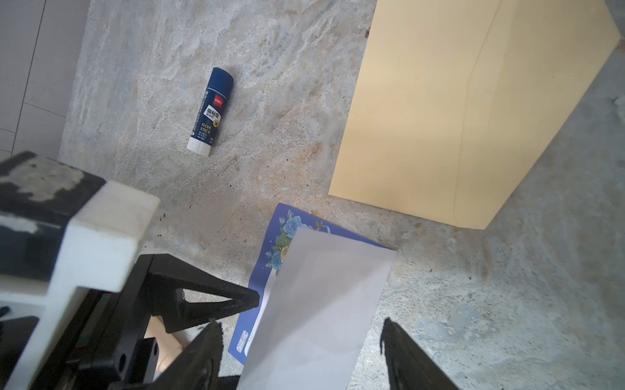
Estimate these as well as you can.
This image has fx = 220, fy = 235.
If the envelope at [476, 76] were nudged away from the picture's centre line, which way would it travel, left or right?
right
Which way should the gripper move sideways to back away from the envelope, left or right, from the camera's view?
left
